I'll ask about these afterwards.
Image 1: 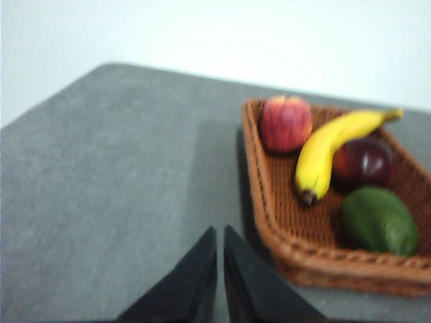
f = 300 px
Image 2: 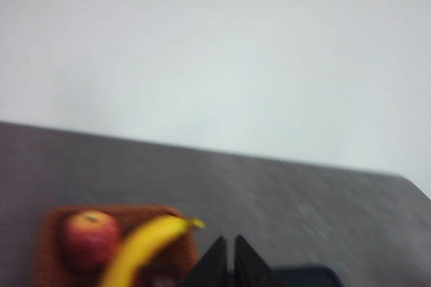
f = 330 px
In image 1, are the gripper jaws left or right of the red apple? left
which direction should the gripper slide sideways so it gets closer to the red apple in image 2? left
